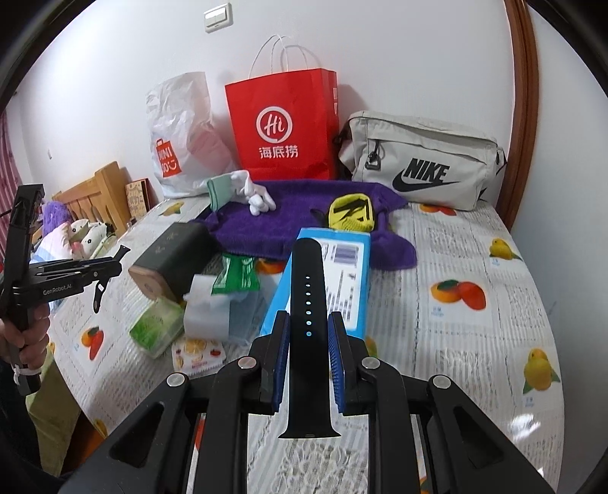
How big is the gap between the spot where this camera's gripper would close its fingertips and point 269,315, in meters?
0.083

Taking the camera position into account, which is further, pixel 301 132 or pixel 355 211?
pixel 301 132

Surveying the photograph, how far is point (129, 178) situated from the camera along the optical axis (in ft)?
2.609

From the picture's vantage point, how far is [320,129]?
1.412 feet

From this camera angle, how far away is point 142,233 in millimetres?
455

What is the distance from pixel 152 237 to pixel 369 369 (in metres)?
0.524

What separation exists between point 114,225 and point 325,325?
129.5cm

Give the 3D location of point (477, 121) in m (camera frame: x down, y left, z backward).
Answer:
(-0.349, -0.427, -0.402)

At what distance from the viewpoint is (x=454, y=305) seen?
0.829ft

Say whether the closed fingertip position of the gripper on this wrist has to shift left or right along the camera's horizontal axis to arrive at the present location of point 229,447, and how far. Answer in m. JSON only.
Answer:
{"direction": "left", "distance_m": 0.020}

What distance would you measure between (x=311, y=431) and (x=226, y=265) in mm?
276

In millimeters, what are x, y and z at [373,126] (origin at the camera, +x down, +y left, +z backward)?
(-267, -130, -406)

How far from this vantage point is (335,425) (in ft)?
0.556

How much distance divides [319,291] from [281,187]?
0.402 meters

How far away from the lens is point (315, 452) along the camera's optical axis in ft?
0.497

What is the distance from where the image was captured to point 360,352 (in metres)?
0.086

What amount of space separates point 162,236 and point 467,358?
1.466 ft

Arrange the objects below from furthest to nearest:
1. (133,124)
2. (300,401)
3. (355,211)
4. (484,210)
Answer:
1. (133,124)
2. (484,210)
3. (355,211)
4. (300,401)

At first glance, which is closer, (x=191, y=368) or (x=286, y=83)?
(x=191, y=368)

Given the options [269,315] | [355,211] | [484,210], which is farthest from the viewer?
[484,210]

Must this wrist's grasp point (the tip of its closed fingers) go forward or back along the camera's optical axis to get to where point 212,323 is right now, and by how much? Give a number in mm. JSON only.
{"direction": "forward", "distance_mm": 95}

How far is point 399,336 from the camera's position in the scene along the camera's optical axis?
235 millimetres

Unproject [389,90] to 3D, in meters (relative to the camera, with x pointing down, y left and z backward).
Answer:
(-0.404, -0.193, -0.433)

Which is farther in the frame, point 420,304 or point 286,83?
point 286,83

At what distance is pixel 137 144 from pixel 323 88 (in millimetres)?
796

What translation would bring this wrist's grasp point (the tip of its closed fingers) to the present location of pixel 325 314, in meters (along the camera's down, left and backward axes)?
(-0.007, -0.007, 0.008)

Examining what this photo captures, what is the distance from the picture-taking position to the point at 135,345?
235 millimetres
